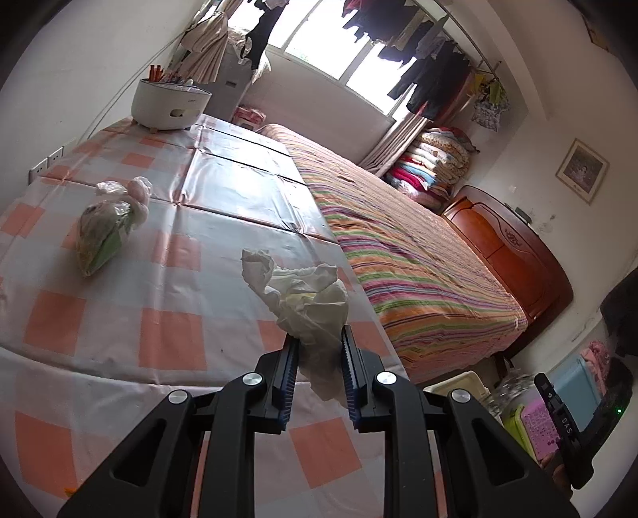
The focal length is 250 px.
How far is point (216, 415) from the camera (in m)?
0.058
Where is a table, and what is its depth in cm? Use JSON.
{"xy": [168, 351], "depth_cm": 15.9}
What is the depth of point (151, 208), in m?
0.256
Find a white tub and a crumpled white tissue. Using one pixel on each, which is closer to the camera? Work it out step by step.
White tub: pixel (170, 104), depth: about 38.5 cm
Crumpled white tissue: pixel (307, 303), depth: about 11.0 cm
Depths: 11.0 < 38.5
Closer: crumpled white tissue
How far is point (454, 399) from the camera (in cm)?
6.2
